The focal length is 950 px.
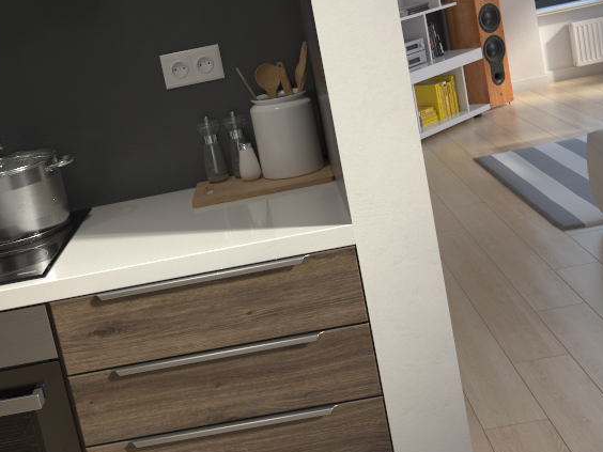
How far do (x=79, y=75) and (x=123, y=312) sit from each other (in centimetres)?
74

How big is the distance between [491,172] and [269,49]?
10.8 ft

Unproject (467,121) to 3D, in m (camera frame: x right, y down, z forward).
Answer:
(1.20, -0.77, 6.98)

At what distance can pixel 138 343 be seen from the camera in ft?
6.01

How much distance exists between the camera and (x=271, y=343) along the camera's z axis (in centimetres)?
183

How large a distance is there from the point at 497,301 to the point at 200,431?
1941 millimetres

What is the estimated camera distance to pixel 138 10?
2250mm

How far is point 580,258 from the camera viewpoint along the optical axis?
3.87 meters

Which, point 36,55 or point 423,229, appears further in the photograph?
point 36,55

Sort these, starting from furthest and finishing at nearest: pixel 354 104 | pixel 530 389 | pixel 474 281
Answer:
pixel 474 281 → pixel 530 389 → pixel 354 104

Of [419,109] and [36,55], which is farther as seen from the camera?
[419,109]

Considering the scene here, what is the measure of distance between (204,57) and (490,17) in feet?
17.0

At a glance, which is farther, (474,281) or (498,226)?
(498,226)

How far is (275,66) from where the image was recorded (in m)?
2.29

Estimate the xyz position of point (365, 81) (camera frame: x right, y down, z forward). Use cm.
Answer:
(12, -26, 172)

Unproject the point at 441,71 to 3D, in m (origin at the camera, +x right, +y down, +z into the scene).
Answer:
(0.96, -1.07, 6.60)

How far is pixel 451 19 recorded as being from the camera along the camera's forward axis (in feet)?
23.6

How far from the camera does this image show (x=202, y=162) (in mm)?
2355

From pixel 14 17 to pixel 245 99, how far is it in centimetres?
60

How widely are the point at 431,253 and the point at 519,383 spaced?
127 cm

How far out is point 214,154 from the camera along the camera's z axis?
7.52ft

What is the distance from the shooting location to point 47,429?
1.87 metres

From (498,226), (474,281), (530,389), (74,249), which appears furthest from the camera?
(498,226)
